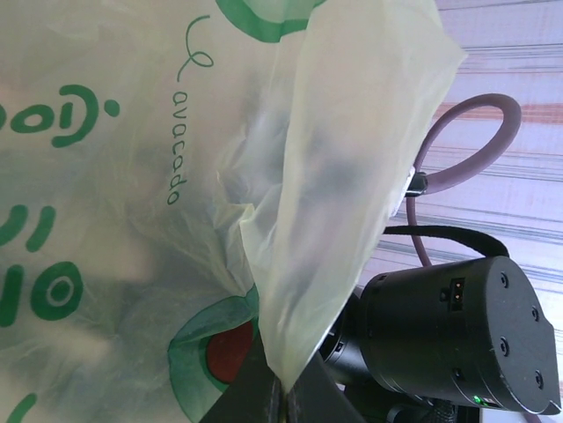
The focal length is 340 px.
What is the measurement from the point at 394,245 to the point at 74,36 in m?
0.741

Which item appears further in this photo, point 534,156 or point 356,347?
point 534,156

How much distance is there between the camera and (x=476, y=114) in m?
0.669

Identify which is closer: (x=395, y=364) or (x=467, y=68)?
(x=395, y=364)

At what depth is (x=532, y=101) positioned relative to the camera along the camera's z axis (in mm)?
629

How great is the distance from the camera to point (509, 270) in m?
0.137

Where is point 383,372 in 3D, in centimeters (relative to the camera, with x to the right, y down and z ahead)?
(5.1, 7.9, 16.6)

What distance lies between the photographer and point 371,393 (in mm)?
191

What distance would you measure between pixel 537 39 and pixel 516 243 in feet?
1.242

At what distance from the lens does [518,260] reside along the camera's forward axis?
2.214 feet

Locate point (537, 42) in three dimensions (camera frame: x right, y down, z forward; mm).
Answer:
(469, -300, 612)

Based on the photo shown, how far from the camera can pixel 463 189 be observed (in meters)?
0.698

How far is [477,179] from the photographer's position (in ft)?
2.246

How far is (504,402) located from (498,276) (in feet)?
0.150

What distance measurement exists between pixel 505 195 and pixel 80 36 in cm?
75.3

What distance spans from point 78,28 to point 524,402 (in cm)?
21.6

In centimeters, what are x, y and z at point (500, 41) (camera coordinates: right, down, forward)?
(41.6, -31.3, 63.5)

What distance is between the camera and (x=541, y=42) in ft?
2.002

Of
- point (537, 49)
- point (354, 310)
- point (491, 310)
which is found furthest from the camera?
point (537, 49)

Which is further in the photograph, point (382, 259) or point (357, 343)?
point (382, 259)

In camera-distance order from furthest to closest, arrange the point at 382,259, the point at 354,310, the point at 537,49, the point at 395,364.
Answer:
the point at 382,259, the point at 537,49, the point at 354,310, the point at 395,364

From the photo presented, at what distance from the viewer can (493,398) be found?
0.416 feet

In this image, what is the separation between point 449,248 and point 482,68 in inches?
14.30
